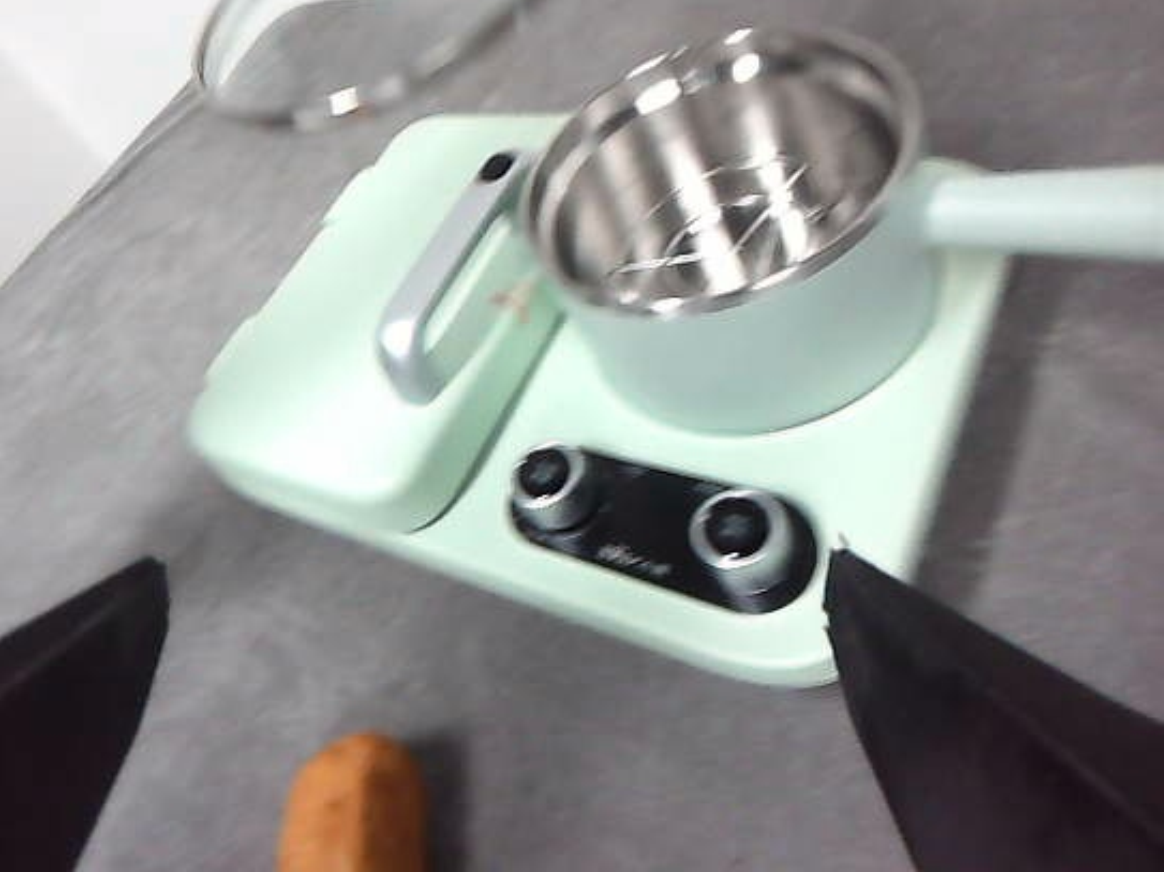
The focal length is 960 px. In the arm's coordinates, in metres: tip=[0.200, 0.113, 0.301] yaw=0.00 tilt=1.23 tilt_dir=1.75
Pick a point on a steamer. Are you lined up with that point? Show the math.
Steamer: at (736, 230)
Going straight down, the gripper lands: below the picture
Error right in the picture ≈ 0.031 m
Error up in the picture ≈ 0.266 m
Picture right, in the arm's axes = (cos(yaw), sin(yaw)) = (cos(0.00), sin(0.00)) = (1.000, 0.000)
Picture up, in the arm's axes = (-sin(yaw), cos(yaw)) = (0.000, 1.000)
Move = error right × picture right + error up × picture up = 0.031 × (1.000, 0.000) + 0.266 × (0.000, 1.000) = (0.031, 0.266) m
Target = tip + move = (0.200, 0.113) + (0.031, 0.266) = (0.231, 0.379) m
Distance to move = √(0.031² + 0.266²) = 0.268 m
Lined up (within 0.02 m)? 0.268 ≥ 0.02, so no
